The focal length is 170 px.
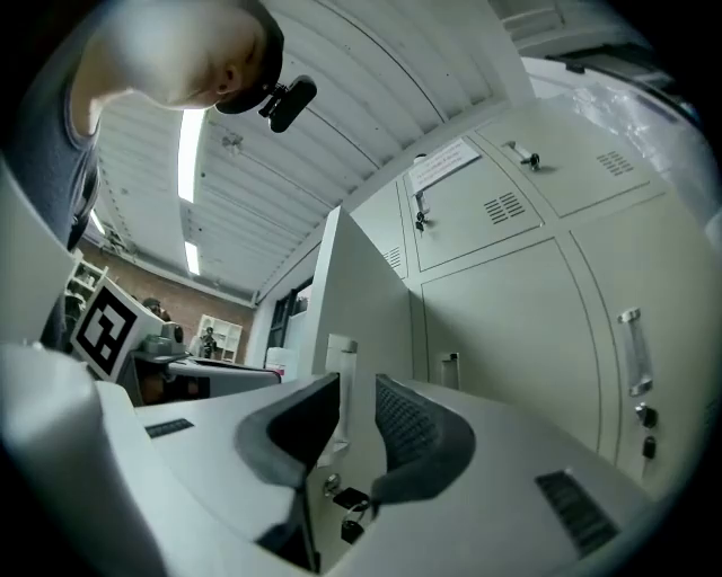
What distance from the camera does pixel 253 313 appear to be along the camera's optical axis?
4172mm

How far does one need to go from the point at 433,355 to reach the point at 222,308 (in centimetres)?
490.0

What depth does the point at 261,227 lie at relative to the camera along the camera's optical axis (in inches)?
85.29

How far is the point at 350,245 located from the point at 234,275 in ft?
14.100

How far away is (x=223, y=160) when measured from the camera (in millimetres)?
1250

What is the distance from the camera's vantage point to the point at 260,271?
10.551 ft

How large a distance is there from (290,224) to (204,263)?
2.545 meters

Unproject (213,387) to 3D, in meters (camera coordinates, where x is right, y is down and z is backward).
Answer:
(-0.117, 0.078, -0.102)

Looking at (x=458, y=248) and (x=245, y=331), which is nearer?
(x=458, y=248)

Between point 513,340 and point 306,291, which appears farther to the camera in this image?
point 306,291

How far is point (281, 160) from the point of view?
1.368 metres

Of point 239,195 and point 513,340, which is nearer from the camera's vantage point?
point 513,340

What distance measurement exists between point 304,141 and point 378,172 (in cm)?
76.2

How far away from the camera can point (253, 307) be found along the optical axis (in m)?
4.123

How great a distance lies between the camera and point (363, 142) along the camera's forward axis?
1.230 meters

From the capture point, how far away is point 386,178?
136.4 cm

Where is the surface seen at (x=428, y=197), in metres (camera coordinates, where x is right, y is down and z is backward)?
(0.190, -0.254, -0.415)

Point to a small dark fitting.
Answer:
(352, 502)
